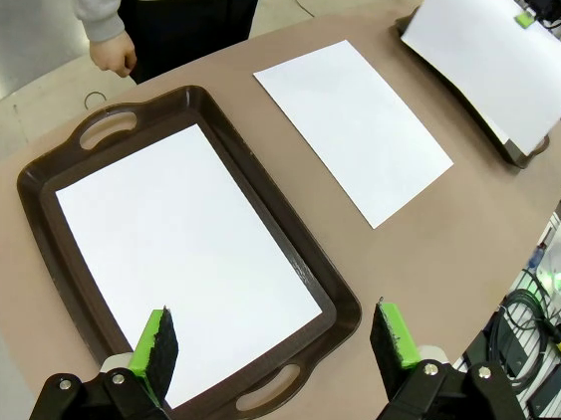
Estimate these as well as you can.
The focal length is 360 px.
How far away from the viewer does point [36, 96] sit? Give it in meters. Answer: 1.272 meters.
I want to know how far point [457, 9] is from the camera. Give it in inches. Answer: 18.8 inches.
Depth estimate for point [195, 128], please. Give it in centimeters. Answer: 47.2 centimeters.
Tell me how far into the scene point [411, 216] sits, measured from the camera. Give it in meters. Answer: 0.508 meters.
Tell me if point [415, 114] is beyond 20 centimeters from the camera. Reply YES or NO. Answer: YES.
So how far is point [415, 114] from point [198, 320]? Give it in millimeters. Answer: 478 millimeters.
